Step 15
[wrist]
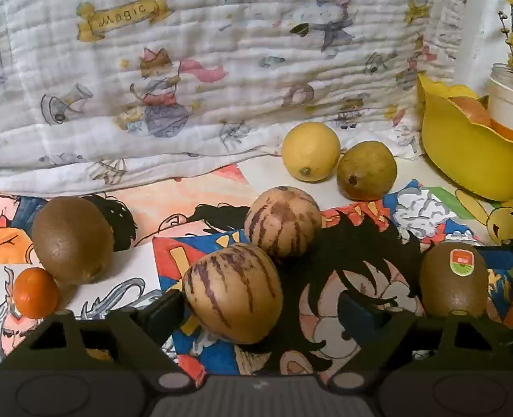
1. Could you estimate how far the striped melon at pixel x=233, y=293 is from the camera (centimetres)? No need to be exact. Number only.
14
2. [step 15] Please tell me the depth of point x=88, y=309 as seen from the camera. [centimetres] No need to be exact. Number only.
16
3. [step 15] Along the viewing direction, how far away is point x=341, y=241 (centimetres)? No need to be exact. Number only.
23
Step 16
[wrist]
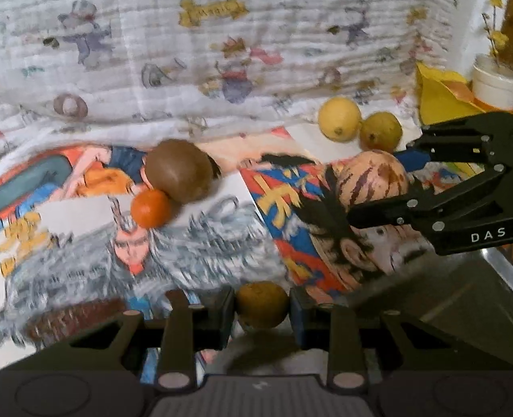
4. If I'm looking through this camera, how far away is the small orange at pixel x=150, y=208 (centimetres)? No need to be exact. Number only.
22
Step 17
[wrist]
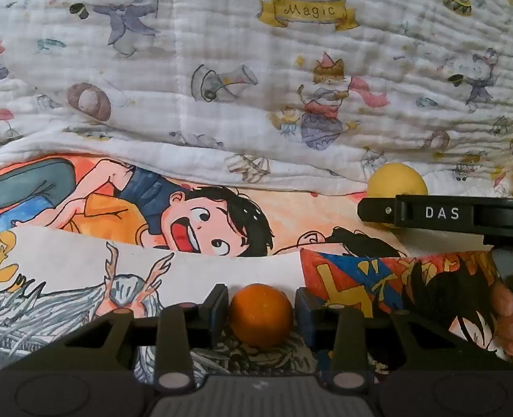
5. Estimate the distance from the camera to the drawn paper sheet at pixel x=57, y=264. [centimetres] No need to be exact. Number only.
15
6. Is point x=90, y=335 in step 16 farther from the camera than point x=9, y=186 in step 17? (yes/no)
no
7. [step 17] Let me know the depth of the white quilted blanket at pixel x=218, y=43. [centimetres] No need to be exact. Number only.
18
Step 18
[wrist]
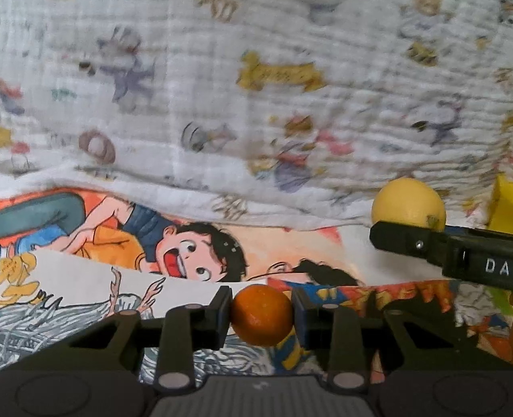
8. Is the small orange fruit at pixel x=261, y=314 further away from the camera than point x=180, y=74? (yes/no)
no
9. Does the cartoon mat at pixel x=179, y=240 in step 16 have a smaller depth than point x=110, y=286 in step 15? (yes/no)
no
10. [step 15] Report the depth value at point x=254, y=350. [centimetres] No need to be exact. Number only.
16
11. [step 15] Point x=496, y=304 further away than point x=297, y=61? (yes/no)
no
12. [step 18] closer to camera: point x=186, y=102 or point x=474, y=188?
point x=186, y=102
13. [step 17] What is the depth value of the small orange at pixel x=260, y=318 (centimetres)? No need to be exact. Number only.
13
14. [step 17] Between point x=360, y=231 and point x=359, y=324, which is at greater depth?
point x=360, y=231
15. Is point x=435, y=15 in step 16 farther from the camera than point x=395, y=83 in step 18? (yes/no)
yes
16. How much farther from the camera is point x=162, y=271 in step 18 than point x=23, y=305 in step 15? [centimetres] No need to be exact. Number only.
10
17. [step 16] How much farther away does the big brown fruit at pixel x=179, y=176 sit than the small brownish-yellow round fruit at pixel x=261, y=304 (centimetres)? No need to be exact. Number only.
9
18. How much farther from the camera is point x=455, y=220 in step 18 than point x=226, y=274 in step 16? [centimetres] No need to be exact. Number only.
15
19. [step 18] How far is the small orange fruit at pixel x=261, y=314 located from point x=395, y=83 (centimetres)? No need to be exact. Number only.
23
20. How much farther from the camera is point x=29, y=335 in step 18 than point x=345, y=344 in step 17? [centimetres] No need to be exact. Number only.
7
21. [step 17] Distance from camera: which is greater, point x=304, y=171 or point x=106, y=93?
point x=304, y=171
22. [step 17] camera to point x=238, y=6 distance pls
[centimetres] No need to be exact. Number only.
16
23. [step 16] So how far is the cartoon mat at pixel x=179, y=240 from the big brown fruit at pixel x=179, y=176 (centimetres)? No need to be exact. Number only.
5
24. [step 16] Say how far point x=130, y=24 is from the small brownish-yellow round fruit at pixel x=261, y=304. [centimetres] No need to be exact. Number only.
26
